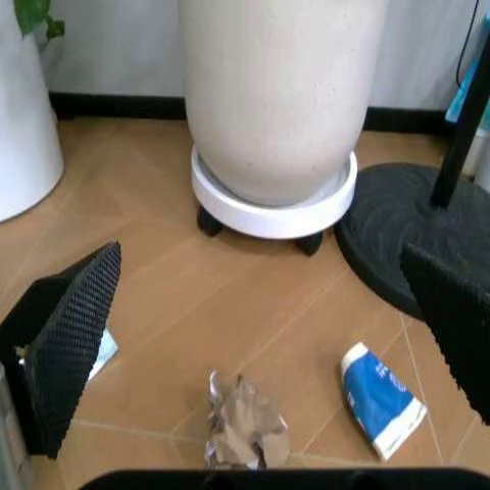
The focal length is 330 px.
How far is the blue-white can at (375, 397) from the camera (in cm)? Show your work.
Real size ≈ 8.8 cm
Opposite edges: (354, 418), (396, 377)
Apparent size = √((396 − 354)² + (418 − 377)²) = 59 px
Depth = focal length × real size / apparent size = 330 × 8.8 / 59 = 49.2 cm
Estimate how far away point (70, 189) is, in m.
0.913
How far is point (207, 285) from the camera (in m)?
0.691
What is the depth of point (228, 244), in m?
0.766
